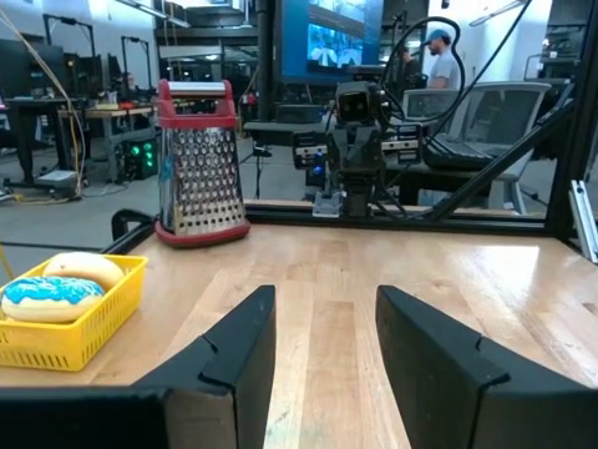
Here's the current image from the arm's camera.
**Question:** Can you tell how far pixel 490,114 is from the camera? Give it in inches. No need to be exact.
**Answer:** 73 inches from the camera.

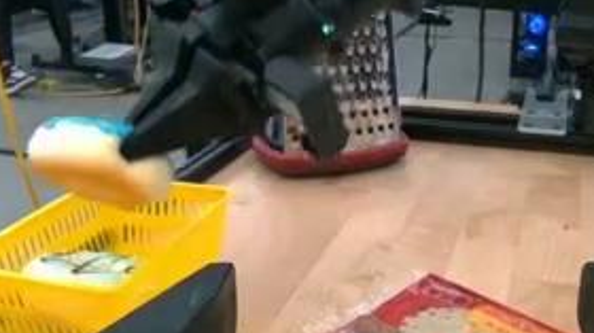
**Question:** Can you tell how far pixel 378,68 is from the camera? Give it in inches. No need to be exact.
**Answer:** 26 inches from the camera.

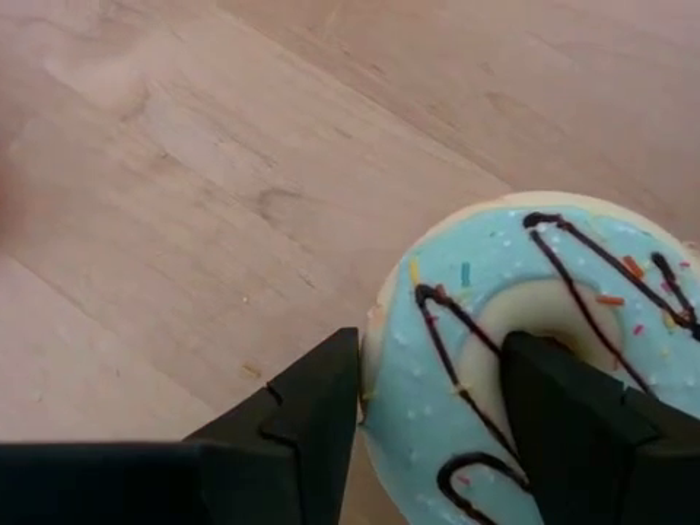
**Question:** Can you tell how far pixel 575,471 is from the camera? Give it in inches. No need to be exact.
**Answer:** 3 inches from the camera.

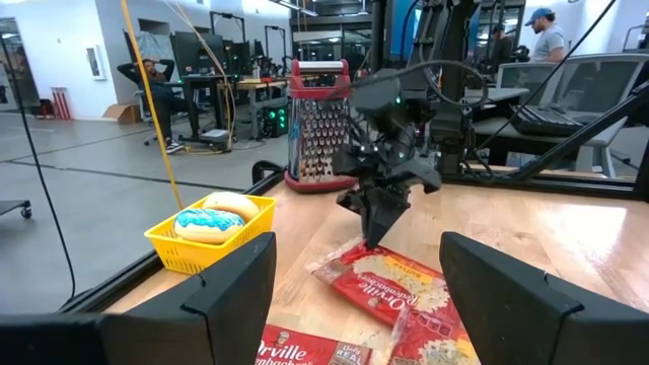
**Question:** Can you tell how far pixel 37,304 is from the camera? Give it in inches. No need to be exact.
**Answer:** 61 inches from the camera.

